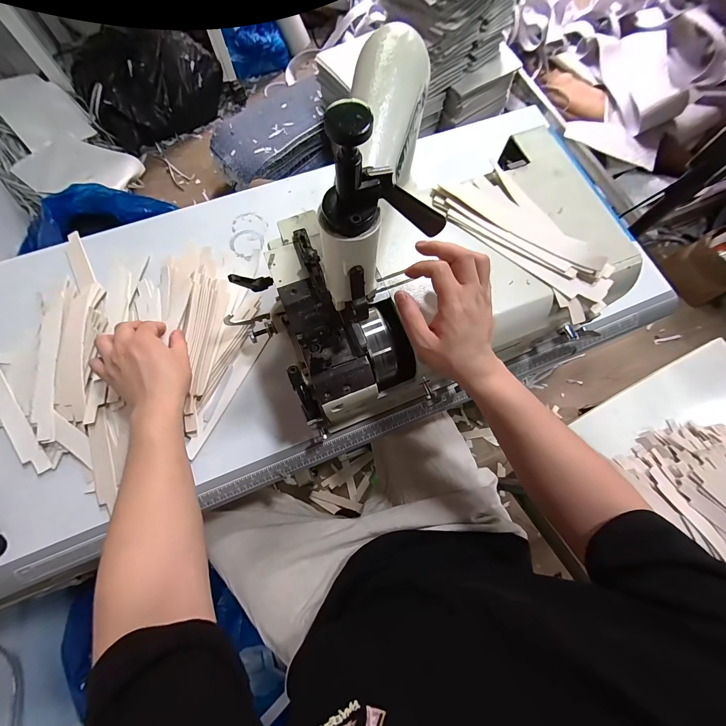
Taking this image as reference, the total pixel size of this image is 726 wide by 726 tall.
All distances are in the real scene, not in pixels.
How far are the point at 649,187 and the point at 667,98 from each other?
32.7 cm

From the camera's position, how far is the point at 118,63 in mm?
1343

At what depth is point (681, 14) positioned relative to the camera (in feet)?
4.297

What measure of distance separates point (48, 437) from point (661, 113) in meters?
2.157

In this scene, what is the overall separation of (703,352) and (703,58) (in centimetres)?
152.9

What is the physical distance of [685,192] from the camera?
575mm

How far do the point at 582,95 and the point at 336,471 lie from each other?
2006 mm

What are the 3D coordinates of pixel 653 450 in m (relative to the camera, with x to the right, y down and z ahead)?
(0.618, 0.187, 0.660)

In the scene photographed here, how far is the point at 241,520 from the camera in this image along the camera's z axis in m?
0.527

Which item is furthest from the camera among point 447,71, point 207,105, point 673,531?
point 207,105

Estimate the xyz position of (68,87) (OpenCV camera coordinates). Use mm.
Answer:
(-1275, -1196, 1344)

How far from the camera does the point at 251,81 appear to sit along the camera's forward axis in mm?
1645

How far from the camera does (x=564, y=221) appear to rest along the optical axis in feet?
1.381

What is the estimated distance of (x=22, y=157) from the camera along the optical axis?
1.245m

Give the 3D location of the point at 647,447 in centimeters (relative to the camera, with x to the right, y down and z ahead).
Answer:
(61.3, 18.2, 66.7)

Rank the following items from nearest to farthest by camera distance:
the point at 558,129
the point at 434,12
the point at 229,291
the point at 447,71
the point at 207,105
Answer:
the point at 229,291 < the point at 434,12 < the point at 447,71 < the point at 558,129 < the point at 207,105

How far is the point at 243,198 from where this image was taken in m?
0.586

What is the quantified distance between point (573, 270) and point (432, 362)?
221mm

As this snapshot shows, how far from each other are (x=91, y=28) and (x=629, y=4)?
2.471m

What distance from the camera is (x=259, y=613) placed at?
1.605ft

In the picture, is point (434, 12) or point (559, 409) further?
point (559, 409)

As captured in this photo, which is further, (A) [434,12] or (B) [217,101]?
(B) [217,101]

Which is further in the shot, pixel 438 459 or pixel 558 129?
pixel 558 129
